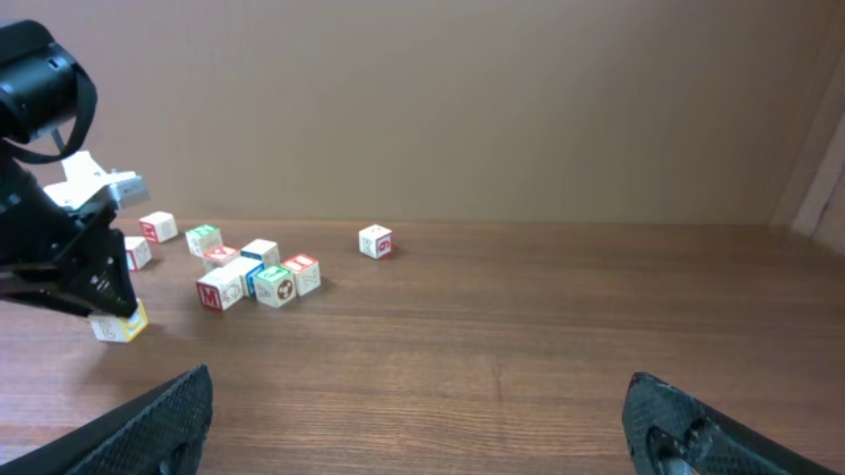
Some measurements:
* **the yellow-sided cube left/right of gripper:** left
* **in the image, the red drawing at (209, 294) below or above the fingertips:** above
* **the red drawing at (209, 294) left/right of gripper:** left
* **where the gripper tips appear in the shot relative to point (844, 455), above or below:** above
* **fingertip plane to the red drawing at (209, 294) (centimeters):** 29.1
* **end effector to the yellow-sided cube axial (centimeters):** 23.6
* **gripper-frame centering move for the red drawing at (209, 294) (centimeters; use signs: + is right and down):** (-21.2, 16.0)
